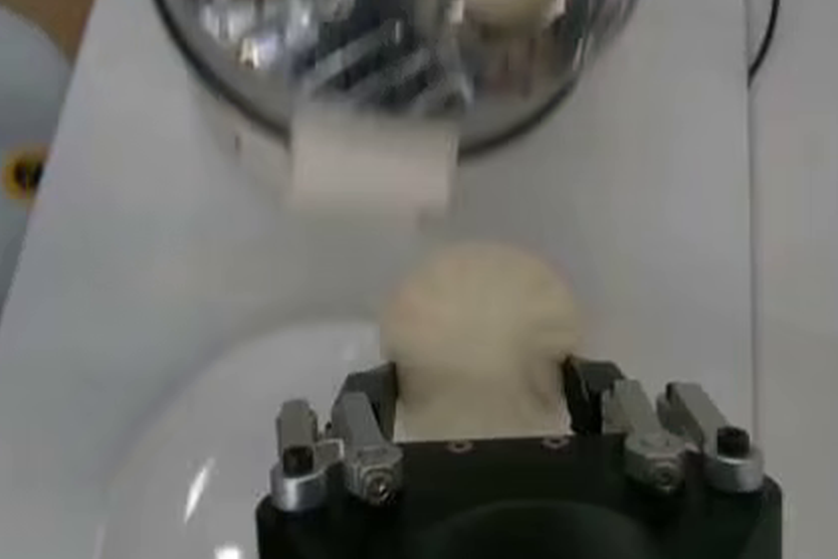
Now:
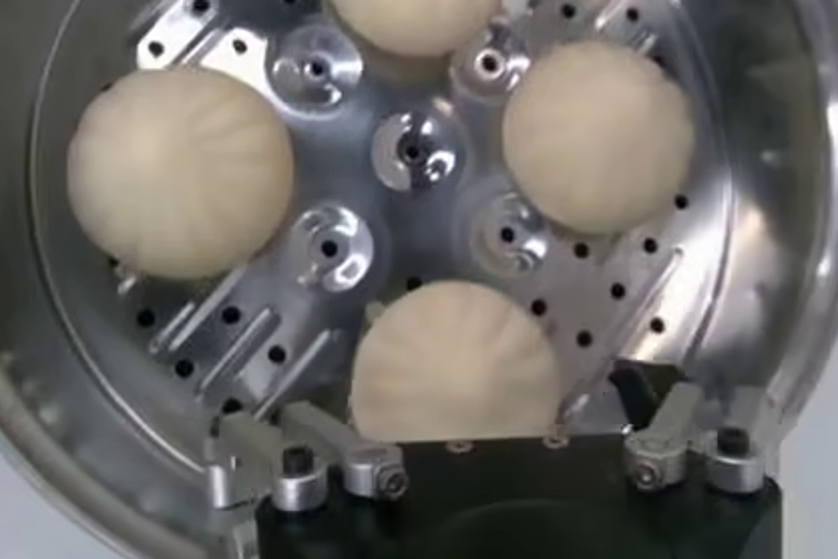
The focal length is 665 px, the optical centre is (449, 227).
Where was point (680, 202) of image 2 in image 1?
[557, 23]
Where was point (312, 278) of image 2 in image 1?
[318, 4]
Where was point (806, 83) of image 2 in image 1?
out of view
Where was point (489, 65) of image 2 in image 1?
out of view
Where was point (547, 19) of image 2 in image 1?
out of view
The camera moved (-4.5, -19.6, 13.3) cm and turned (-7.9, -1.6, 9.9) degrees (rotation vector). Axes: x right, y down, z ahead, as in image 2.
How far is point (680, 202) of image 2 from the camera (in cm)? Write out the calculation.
In image 1: (557, 23)
Lens distortion: small
With the camera's turn undone = (557, 23) rotated by (7.9, 1.6, -9.9) degrees = (536, -102)
Disparity in y = -102 − 202 = -304 px
Pixels from centre = -102 − 227 = -329 px
Depth = (focal length × move down − pixels from centre × move ahead) / disparity = (665 × (-19.6) − (-329) × 13.3) / (-304) = (-13034 − (-4375.7)) / (-304) = -8658.3 / (-304) = 28.5 cm
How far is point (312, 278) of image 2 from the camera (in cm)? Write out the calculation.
In image 1: (318, 4)
Lens distortion: small
With the camera's turn undone = (318, 4) rotated by (7.9, 1.6, -9.9) degrees = (284, -75)
Disparity in y = -75 − 278 = -353 px
Pixels from centre = -75 − 227 = -302 px
Depth = (focal length × move down − pixels from centre × move ahead) / disparity = (665 × (-19.6) − (-302) × 13.3) / (-353) = (-13034 − (-4016.6)) / (-353) = -9017.4 / (-353) = 25.5 cm
